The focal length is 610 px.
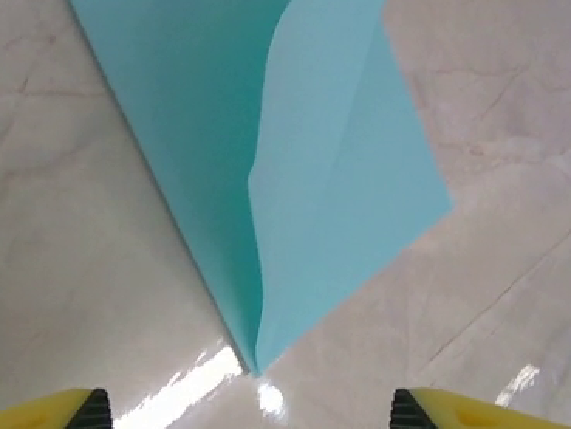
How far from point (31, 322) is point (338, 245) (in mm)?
88

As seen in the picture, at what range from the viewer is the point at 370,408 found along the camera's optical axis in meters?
0.185

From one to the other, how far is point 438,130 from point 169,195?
0.104 m

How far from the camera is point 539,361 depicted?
239 mm

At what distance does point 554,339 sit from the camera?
0.805ft

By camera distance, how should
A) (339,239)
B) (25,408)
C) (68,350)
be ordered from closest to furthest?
(25,408) < (68,350) < (339,239)

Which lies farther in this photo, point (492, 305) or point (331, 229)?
point (492, 305)

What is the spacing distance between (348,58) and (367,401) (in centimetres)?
10.3

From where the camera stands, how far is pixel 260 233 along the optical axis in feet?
0.536

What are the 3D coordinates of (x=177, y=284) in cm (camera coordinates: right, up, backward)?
(-2.7, -1.7, -14.8)

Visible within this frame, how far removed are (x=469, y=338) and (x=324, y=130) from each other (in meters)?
0.092

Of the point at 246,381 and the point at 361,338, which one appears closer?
the point at 246,381

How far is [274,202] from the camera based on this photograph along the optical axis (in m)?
0.167

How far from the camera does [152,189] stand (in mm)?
145

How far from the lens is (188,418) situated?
5.86 inches

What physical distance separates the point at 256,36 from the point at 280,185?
0.041 meters

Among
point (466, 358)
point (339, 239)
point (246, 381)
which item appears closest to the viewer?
point (246, 381)

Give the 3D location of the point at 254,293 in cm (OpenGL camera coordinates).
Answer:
(-0.8, -2.1, -16.2)

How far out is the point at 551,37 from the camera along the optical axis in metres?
0.254

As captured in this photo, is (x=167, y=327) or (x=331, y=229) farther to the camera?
(x=331, y=229)

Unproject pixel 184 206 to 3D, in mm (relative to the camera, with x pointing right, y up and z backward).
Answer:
(-25, 2, -150)

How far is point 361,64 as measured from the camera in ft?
0.618

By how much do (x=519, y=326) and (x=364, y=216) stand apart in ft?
0.285
